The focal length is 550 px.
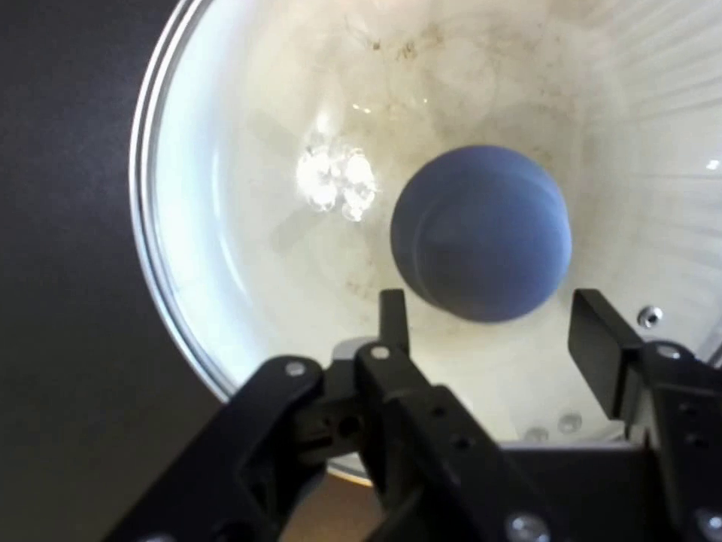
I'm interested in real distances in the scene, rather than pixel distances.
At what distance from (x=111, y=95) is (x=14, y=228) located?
3.74 inches

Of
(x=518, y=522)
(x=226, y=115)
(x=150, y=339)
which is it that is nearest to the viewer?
(x=518, y=522)

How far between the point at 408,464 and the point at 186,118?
192 millimetres

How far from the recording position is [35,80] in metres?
0.291

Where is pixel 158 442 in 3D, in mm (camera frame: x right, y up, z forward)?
(-129, -110, 361)

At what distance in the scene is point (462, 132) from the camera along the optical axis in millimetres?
274

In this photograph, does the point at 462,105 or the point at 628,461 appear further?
the point at 462,105

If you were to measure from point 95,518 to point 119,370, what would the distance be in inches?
4.54

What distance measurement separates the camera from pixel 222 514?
0.081m

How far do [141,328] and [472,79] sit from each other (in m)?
0.235

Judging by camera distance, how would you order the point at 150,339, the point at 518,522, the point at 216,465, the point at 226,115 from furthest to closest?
the point at 150,339
the point at 226,115
the point at 216,465
the point at 518,522

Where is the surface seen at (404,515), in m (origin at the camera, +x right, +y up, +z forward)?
(0.007, -0.037, 0.082)

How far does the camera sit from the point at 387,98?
0.272 m

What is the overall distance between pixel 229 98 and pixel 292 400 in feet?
0.630

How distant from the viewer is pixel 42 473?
37.0cm

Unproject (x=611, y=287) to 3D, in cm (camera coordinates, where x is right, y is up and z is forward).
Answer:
(12.6, -0.8, 27.0)

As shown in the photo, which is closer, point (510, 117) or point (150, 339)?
point (510, 117)

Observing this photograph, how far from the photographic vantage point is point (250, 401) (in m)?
0.107

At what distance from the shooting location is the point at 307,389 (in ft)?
0.367

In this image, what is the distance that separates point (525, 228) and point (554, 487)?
0.103m

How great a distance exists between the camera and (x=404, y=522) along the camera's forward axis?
8.1 cm

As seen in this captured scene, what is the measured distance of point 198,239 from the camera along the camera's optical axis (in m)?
0.258

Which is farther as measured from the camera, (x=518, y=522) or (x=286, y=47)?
(x=286, y=47)
